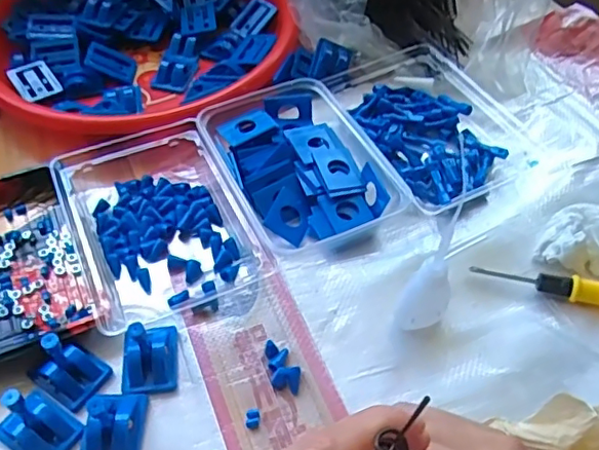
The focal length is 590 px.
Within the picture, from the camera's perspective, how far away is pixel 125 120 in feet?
1.667

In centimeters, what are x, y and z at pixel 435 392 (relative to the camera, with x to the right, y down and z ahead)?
(8.4, 10.3, 36.6)

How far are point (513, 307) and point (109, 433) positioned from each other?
0.269m

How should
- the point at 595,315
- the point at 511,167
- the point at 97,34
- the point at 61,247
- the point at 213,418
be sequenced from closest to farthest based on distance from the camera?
1. the point at 213,418
2. the point at 595,315
3. the point at 61,247
4. the point at 511,167
5. the point at 97,34

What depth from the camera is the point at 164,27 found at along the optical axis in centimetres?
60.0

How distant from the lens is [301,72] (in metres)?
0.547

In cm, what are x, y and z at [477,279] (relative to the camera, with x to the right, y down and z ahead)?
(12.4, 3.8, 41.4)

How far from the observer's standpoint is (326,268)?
43.1cm

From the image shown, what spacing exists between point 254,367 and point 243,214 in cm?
11.8

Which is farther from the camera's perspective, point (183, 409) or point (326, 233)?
point (326, 233)

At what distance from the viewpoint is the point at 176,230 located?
0.452m

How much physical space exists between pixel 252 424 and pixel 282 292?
0.096m

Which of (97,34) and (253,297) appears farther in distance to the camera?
(97,34)

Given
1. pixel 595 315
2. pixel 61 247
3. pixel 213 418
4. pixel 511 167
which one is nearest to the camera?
pixel 213 418

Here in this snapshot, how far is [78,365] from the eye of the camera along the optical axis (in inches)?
14.58

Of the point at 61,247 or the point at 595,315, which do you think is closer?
the point at 595,315

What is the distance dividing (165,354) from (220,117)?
0.207 metres

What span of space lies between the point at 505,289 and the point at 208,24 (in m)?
0.386

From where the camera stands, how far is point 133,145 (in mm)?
487

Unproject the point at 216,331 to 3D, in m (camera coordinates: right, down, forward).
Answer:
(-0.055, 0.071, 0.398)

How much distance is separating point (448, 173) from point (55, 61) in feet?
1.257

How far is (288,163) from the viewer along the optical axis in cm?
46.7

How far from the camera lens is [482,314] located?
0.402 m
